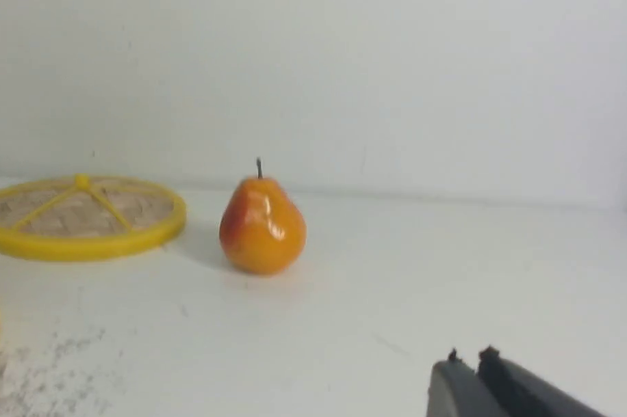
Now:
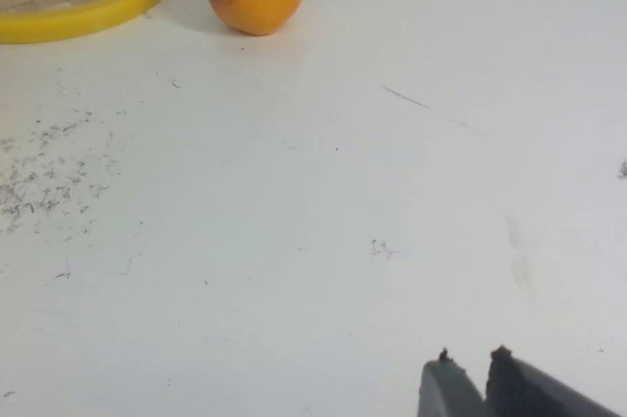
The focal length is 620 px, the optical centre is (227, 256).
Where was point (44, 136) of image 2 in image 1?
[58, 349]
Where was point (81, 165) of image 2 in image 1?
[89, 379]
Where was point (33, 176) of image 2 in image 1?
[43, 386]
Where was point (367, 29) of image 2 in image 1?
[357, 277]
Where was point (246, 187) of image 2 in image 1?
[241, 416]
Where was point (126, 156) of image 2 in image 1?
[132, 375]
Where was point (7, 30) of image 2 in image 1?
[38, 249]
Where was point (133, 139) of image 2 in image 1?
[141, 359]
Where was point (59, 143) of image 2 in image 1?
[71, 357]
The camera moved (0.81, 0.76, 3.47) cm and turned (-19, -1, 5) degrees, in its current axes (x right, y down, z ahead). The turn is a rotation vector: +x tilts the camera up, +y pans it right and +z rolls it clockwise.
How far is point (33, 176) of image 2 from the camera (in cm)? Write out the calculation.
Match in image 1: (43, 386)
Lens distortion: small
Corrected for the turn = (43, 386) rotated by (19, 1, -5) degrees = (61, 193)
Disparity in x = 61 - 33 = 28 px
Pixels from centre = 61 - 227 = -166 px
Depth = (focal length * move right - pixels from centre * move ahead) / disparity = (620 * 0.81 - (-166) * 3.47) / 28 = (502.2 - (-576.02)) / 28 = 1078.22 / 28 = 38.5 cm
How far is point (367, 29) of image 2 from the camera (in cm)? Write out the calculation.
Match in image 1: (357, 277)
Lens distortion: small
Corrected for the turn = (357, 277) rotated by (19, 1, -5) degrees = (367, 53)
Disparity in y = 53 - 29 = 24 px
Pixels from centre = 53 - 256 = -203 px
Depth = (focal length * move down - pixels from centre * move ahead) / disparity = (620 * 0.76 - (-203) * 3.47) / 24 = (471.2 - (-704.41)) / 24 = 1175.61 / 24 = 49.0 cm
